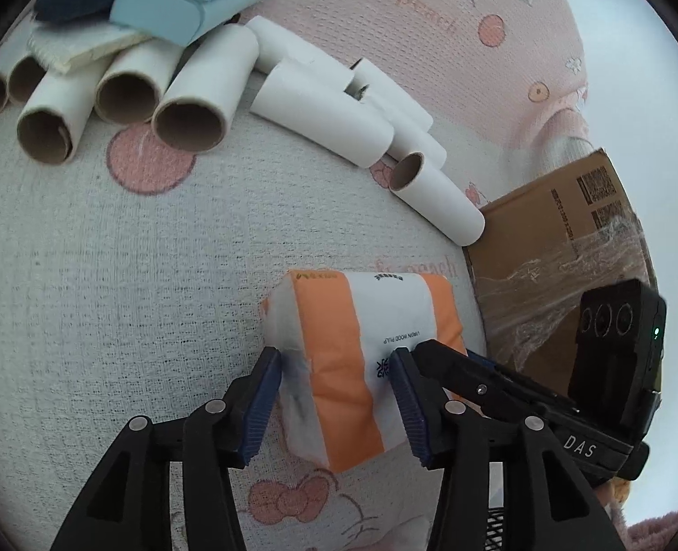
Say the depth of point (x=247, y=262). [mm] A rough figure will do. The camera is 134 mm from point (x=247, y=262).
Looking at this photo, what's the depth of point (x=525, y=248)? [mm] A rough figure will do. It's 218 mm away.
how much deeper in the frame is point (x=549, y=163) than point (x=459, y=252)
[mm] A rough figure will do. Around 119 mm, I think.
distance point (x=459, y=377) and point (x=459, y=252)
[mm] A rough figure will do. About 180 mm, straight-line.
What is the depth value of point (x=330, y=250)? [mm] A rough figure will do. Its depth is about 168 mm.
